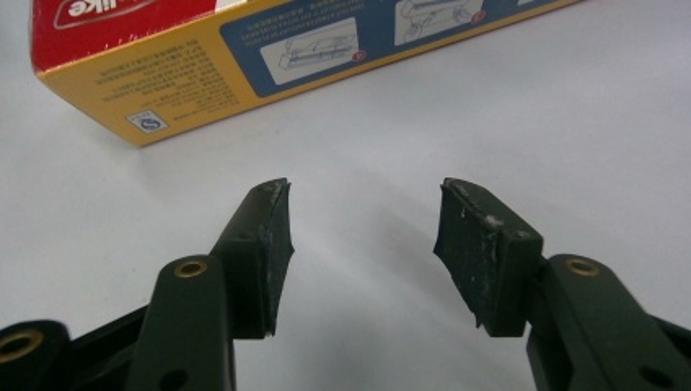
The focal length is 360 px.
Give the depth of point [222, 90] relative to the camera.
14.7 cm

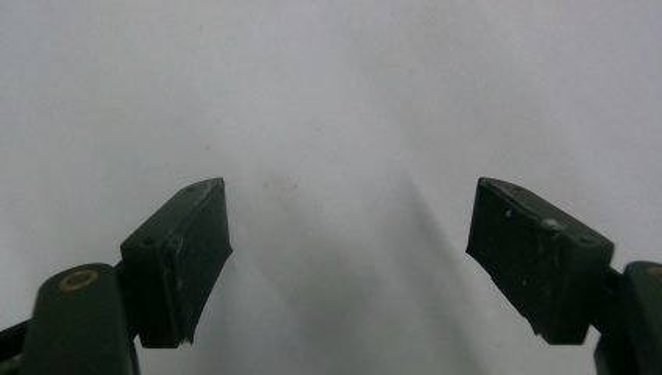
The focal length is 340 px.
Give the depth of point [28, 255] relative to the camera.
11.0 cm

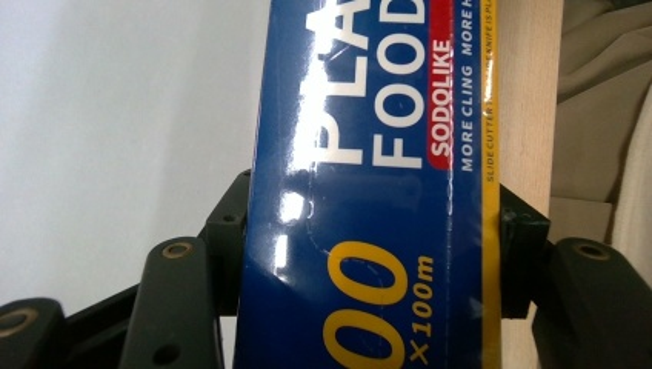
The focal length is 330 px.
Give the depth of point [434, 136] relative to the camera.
7.6 cm

